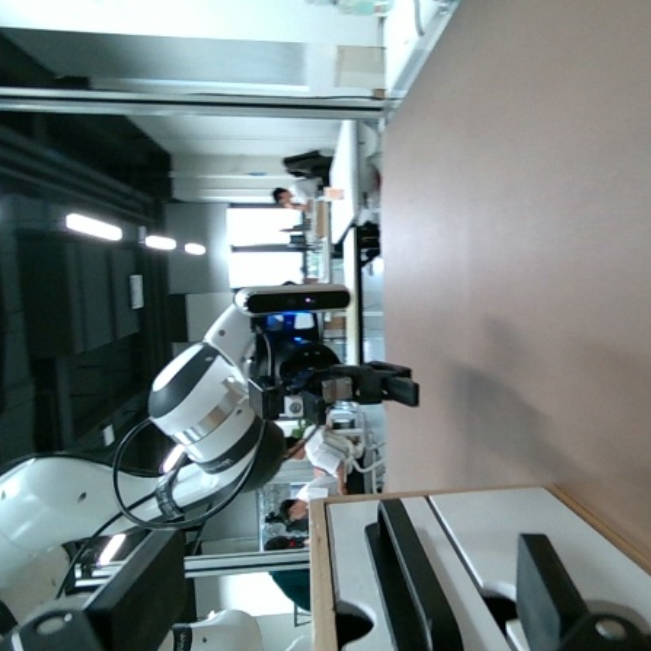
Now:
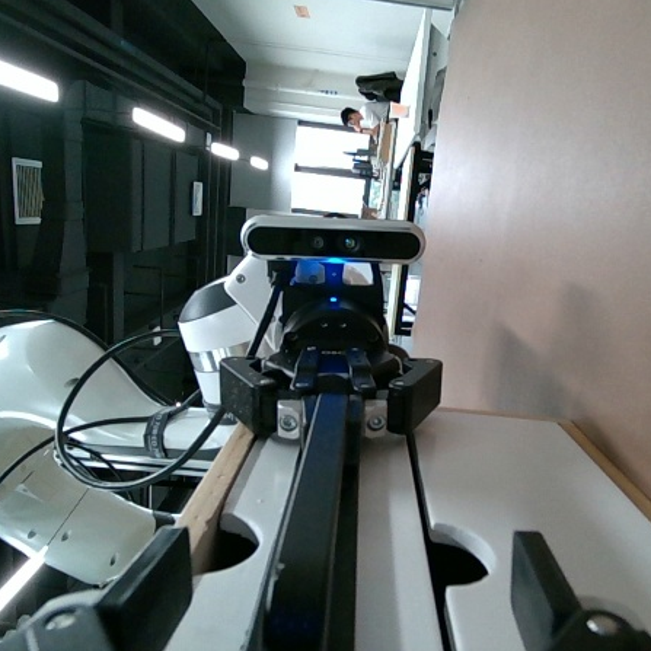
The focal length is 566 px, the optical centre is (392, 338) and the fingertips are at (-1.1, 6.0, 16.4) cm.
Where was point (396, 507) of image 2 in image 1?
[454, 576]
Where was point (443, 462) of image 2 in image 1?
[463, 524]
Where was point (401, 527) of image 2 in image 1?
[463, 590]
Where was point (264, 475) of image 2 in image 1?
[349, 567]
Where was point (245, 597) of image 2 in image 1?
out of view
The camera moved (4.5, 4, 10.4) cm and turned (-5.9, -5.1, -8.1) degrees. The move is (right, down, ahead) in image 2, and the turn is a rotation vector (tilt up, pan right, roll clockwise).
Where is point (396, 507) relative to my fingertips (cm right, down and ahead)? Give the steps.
In image 1: (454, 576)
Lens distortion: small
Without the rotation = (454, 576) rotated by (5.9, 5.1, 8.1) degrees = (473, 522)
Disparity in x = 473 - 396 = 77 px
Pixels from centre = 473 - 392 = 81 px
Depth = (focal length * move right - pixels from centre * move ahead) / disparity = (566 * 4.5 - 81 * 10.4) / 77 = (2547 - 842.4) / 77 = 1704.6 / 77 = 22.1 cm
Right of the camera = (x - centre x) * depth / focal length = (396 - 392) * 22.1 / 566 = 0.2 cm
Down from the camera = (y - centre y) * depth / focal length = (507 - 338) * 22.1 / 566 = 6.6 cm
From the fingertips = (right, down, depth) - fingertips = (0.2, 6.6, 22.1) - (-1.1, 6.0, 16.4) = (1.3, 0.6, 5.7) cm
Is that point where the fingertips would close? no
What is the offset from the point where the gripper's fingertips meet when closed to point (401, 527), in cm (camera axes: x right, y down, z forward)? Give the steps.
In image 1: (463, 590)
Lens distortion: small
Without the rotation = (463, 590) rotated by (5.9, 5.1, 8.1) degrees = (479, 536)
Disparity in x = 479 - 401 = 78 px
Pixels from centre = 479 - 392 = 87 px
Depth = (focal length * move right - pixels from centre * move ahead) / disparity = (566 * 4.5 - 87 * 10.4) / 78 = (2547 - 904.8) / 78 = 1642.2 / 78 = 21.1 cm
Right of the camera = (x - centre x) * depth / focal length = (401 - 392) * 21.1 / 566 = 0.3 cm
Down from the camera = (y - centre y) * depth / focal length = (527 - 338) * 21.1 / 566 = 7.0 cm
From the fingertips = (right, down, depth) - fingertips = (0.3, 7.0, 21.1) - (-1.1, 6.0, 16.4) = (1.4, 1.0, 4.7) cm
Is that point where the fingertips would close? no
